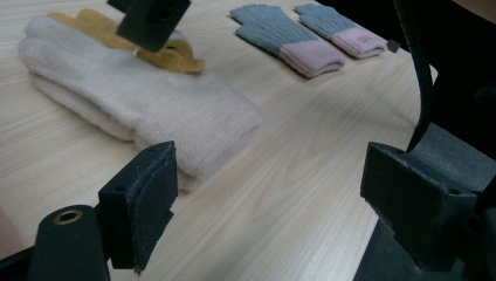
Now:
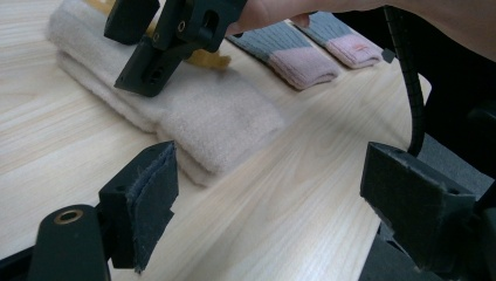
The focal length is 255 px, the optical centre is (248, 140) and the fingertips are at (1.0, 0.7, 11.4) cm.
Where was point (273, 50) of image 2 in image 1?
[282, 44]
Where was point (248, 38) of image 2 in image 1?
[259, 34]
